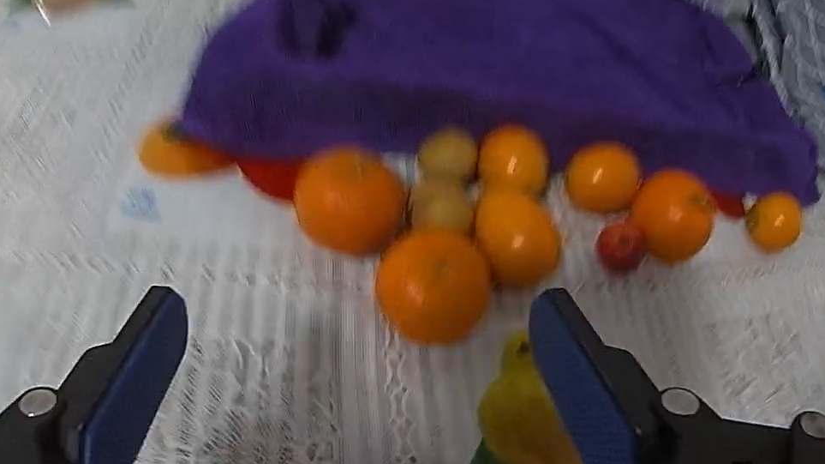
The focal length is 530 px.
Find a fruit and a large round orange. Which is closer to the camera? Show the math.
Fruit: pixel (602, 176), depth: about 21.5 cm
Large round orange: pixel (349, 200), depth: about 18.2 cm
Comparison: 18.2 < 21.5
Answer: large round orange
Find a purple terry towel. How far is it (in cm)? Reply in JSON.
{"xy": [407, 21], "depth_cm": 30.1}
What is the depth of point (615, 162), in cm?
21.6
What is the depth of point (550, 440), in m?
0.154
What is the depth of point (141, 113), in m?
0.229
